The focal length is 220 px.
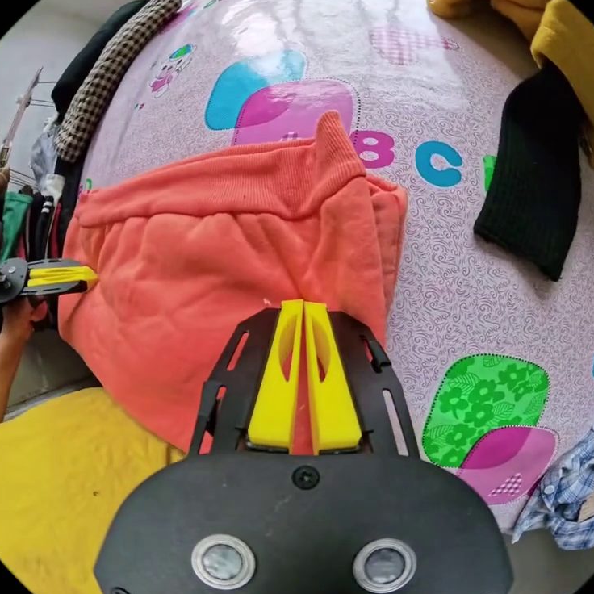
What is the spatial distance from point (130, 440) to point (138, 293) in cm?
20.2

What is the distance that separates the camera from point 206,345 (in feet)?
0.596

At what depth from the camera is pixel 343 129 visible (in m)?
0.128

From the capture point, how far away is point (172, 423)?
195 mm

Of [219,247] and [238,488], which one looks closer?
[238,488]

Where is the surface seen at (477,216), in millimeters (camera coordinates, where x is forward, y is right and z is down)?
(149, 153, -69)

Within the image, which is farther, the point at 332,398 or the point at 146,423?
the point at 146,423

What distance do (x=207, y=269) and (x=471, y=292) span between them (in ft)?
0.737

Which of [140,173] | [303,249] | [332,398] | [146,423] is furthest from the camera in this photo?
[140,173]

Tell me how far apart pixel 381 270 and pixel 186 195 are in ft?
0.600

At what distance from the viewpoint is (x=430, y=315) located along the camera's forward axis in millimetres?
173

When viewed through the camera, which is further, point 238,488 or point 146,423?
point 146,423

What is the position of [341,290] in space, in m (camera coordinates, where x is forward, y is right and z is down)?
(0.135, 0.027, -0.004)

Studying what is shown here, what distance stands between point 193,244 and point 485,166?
26.7cm

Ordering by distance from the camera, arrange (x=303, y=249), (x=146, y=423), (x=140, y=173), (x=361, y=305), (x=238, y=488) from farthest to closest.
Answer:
1. (x=140, y=173)
2. (x=146, y=423)
3. (x=303, y=249)
4. (x=361, y=305)
5. (x=238, y=488)

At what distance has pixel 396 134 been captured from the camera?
0.536ft

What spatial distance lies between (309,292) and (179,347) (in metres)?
0.128

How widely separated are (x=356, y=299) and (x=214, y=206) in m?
0.139

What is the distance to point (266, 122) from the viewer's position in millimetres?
206

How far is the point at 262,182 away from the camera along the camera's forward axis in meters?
0.169

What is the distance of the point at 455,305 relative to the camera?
164mm

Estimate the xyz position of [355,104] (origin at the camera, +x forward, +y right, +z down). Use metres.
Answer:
(0.172, 0.057, -0.191)

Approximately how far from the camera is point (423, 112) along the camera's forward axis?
0.150 m
